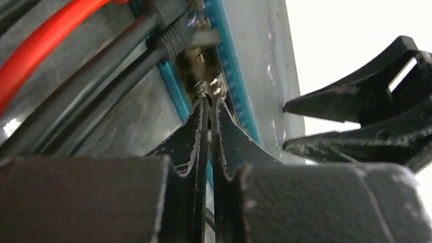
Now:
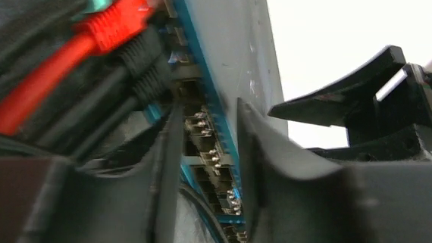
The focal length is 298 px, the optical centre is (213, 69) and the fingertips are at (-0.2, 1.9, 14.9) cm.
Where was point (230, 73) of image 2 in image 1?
[248, 48]
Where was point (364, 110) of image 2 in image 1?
[378, 103]
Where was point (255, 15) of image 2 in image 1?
[274, 6]
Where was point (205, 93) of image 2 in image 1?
[223, 60]
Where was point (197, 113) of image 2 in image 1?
[215, 79]
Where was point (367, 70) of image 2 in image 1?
[381, 59]
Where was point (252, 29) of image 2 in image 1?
[271, 19]
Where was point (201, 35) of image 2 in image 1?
out of view
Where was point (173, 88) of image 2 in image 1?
[190, 57]
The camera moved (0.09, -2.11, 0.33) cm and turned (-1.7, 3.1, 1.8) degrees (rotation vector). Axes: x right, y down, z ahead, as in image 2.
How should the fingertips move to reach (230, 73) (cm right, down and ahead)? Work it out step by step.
Same point in image 1: (248, 48)
Lens distortion: small
With the camera's turn undone = (248, 48) rotated by (1.7, -3.1, -1.8) degrees = (231, 38)
Parallax in y = 38 - 73 = -35 px
Pixels from centre = 38 - 69 = -31 px
Depth = (focal length * move down - pixels from centre * move ahead) / parallax = (298 * (-2.11) - (-31) * 0.33) / (-35) = (-628.78 - (-10.23)) / (-35) = -618.55 / (-35) = 17.7 cm
Right of the camera = (x - centre x) * depth / focal length = (230 - 213) * 17.7 / 298 = 1.0 cm
Down from the camera = (y - centre y) * depth / focal length = (73 - 69) * 17.7 / 298 = 0.2 cm
Offset = (right, down, depth) - fingertips = (1.0, 0.2, 17.7) - (-0.2, 1.9, 14.9) = (1.2, -1.7, 2.8) cm
Between the fingers? no
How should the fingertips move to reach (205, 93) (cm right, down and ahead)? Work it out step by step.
Same point in image 1: (223, 60)
Lens distortion: small
With the camera's turn undone = (223, 60) rotated by (1.7, -3.1, -1.8) degrees = (206, 51)
Parallax in y = 51 - 93 = -42 px
Pixels from centre = 51 - 69 = -18 px
Depth = (focal length * move down - pixels from centre * move ahead) / parallax = (298 * (-2.11) - (-18) * 0.33) / (-42) = (-628.78 - (-5.94)) / (-42) = -622.84 / (-42) = 14.8 cm
Right of the camera = (x - centre x) * depth / focal length = (205 - 213) * 14.8 / 298 = -0.4 cm
Down from the camera = (y - centre y) * depth / focal length = (93 - 69) * 14.8 / 298 = 1.2 cm
Offset = (right, down, depth) - fingertips = (-0.4, 1.2, 14.8) - (-0.2, 1.9, 14.9) = (-0.2, -0.7, -0.1) cm
Between the fingers? yes
